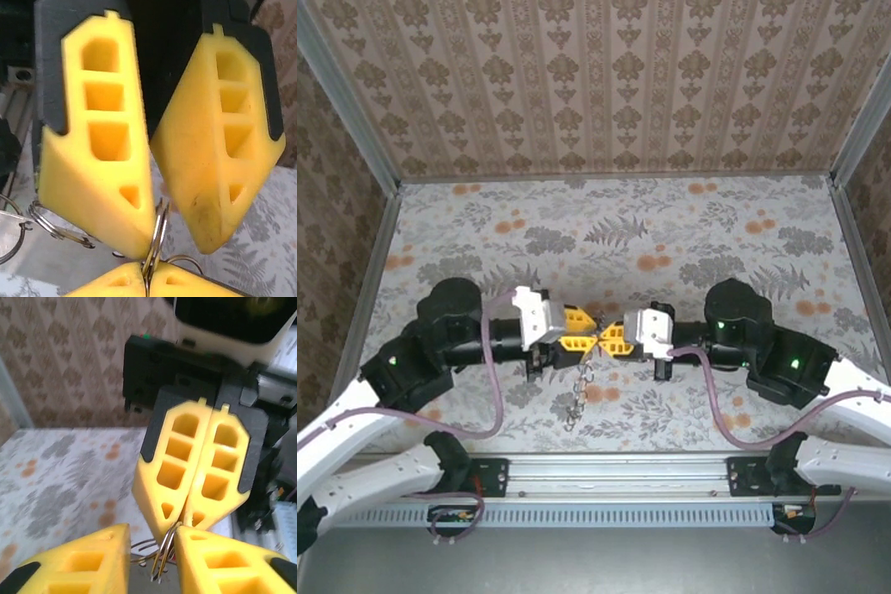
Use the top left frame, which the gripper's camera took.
**Question:** Answer this for the image: the surface at (x=69, y=21) closer to the camera than the surface at (x=237, y=274)? Reply YES or NO.
**Answer:** YES

**Question:** From the camera's point of view, is the surface at (x=5, y=256) or the surface at (x=214, y=236) farther away? Tell me briefly.
**Answer:** The more distant is the surface at (x=5, y=256).

**Question:** How far is the surface at (x=5, y=256) from the surface at (x=69, y=21) in m? Roughly is fine. Tell me briefly.
**Answer:** Just about 0.39m.

**Question:** What's the depth to the surface at (x=125, y=205) in m? Roughly is fine. Tell me briefly.
**Answer:** I'd say 0.08m.

**Question:** Can you tell me whether the surface at (x=16, y=54) or the surface at (x=6, y=231) is closer to the camera? Tell me briefly.
**Answer:** The surface at (x=16, y=54), it seems.

